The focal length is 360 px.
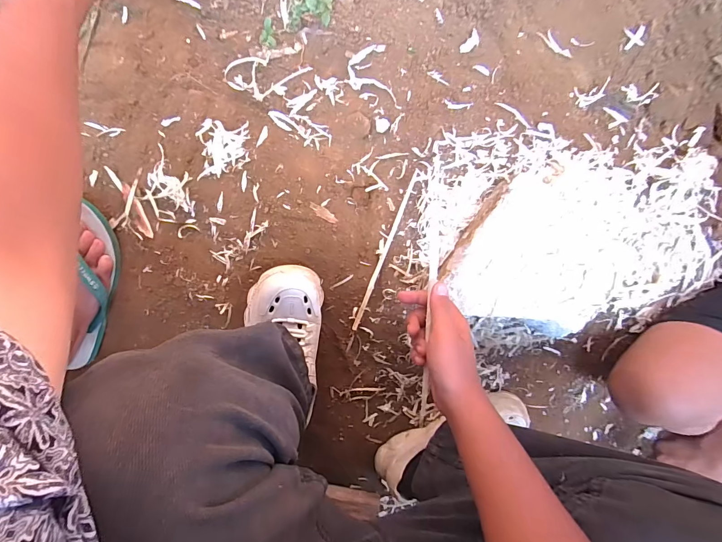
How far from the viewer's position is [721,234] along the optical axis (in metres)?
0.686

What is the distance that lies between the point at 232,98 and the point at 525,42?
19.48 inches

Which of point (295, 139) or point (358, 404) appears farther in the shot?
point (358, 404)

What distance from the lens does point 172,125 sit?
1.739 ft

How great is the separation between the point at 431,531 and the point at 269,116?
0.590 meters

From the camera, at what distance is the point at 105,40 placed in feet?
1.706

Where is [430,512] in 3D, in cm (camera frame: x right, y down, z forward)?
(8.4, 29.6, 44.1)

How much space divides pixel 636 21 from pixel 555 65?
0.608 ft

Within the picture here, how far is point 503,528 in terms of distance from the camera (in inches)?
12.25

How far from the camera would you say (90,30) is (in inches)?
20.43

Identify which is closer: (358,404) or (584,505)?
(584,505)

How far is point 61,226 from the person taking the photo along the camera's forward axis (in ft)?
0.699

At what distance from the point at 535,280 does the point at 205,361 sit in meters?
0.440

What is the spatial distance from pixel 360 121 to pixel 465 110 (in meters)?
0.174

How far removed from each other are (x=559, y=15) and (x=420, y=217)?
436 millimetres

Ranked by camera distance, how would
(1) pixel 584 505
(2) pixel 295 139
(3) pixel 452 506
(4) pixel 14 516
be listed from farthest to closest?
1. (2) pixel 295 139
2. (3) pixel 452 506
3. (1) pixel 584 505
4. (4) pixel 14 516

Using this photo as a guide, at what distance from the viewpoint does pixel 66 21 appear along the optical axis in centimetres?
27.9

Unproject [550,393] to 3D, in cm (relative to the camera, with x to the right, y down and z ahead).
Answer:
(35.3, 23.0, 68.7)

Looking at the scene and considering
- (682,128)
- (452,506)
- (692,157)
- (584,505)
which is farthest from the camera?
(682,128)

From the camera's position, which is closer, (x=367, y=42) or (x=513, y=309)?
(x=513, y=309)

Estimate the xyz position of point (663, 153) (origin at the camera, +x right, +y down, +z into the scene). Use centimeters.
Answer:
(50.9, -19.8, 63.6)

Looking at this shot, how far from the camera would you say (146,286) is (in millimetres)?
540

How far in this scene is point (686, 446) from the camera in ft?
2.082
